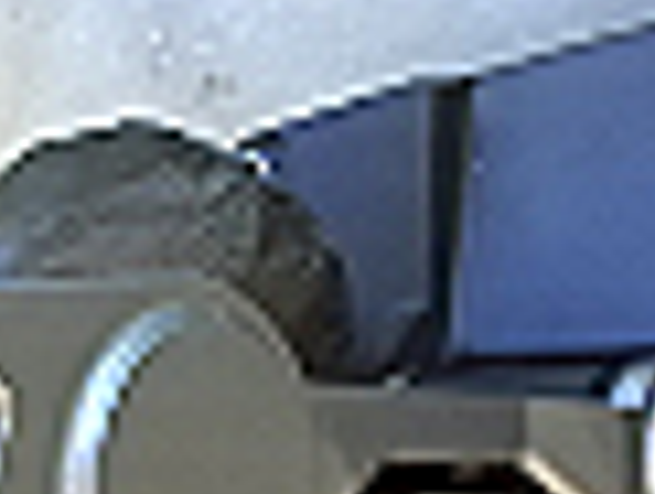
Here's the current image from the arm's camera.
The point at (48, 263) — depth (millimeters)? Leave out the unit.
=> 535
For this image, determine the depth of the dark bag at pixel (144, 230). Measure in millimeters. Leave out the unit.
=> 554
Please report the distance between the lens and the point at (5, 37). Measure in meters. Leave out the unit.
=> 1.55
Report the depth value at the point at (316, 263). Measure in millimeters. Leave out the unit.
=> 594
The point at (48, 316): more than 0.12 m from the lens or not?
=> Yes.
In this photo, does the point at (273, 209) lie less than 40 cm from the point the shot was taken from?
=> No.
